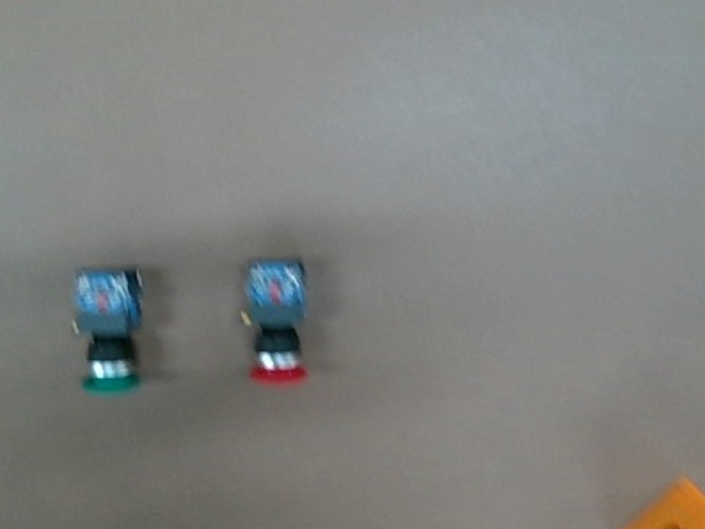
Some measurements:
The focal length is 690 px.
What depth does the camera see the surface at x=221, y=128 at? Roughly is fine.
about 446 mm
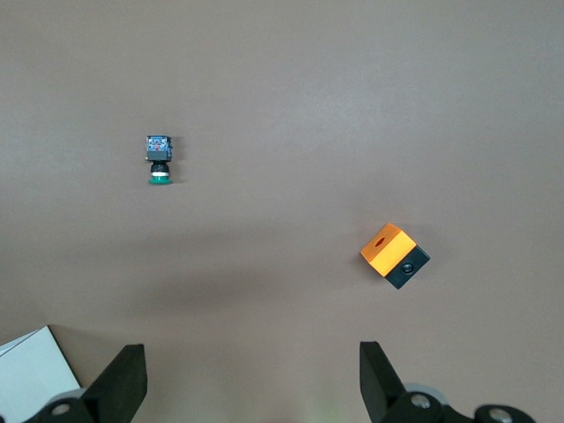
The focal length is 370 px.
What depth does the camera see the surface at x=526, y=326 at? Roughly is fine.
about 662 mm
